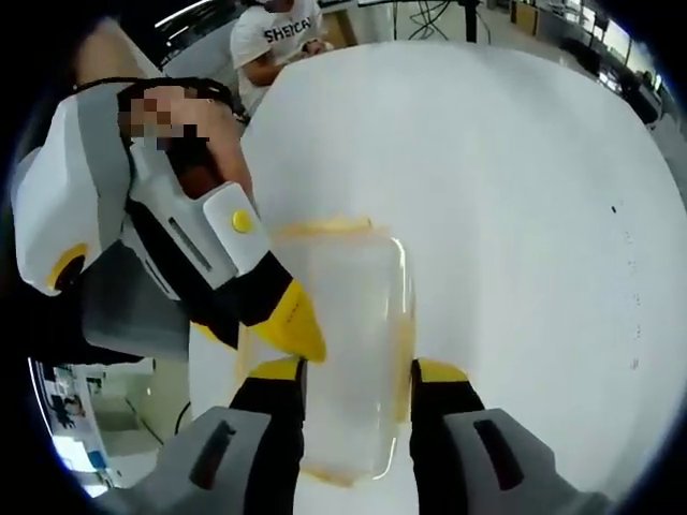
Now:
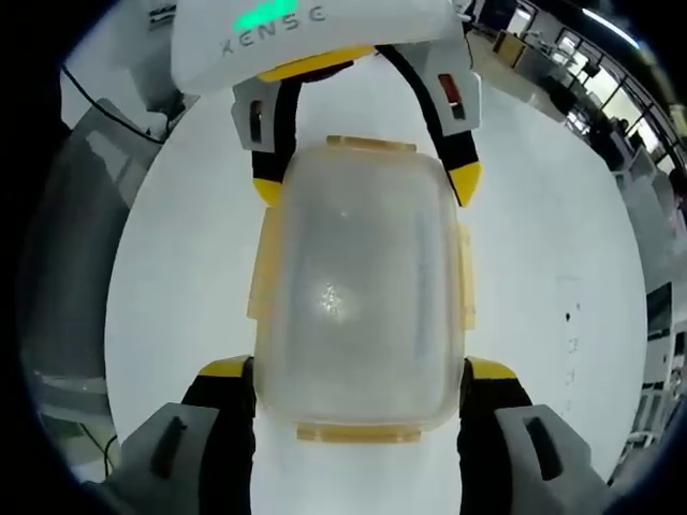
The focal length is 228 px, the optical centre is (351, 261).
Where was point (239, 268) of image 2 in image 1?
[347, 176]
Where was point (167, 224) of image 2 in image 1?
[273, 166]
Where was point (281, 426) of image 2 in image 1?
[389, 296]
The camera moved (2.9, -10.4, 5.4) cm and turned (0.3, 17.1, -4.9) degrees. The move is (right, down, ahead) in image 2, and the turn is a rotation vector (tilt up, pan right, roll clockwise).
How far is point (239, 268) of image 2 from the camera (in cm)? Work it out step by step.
Match in image 1: (347, 176)
Lens distortion: too large to triangulate
Depth by eye ≈ 18.2 cm
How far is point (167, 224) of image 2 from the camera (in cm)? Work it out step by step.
Match in image 1: (273, 166)
Lens distortion: too large to triangulate
Depth by eye ≈ 19.4 cm
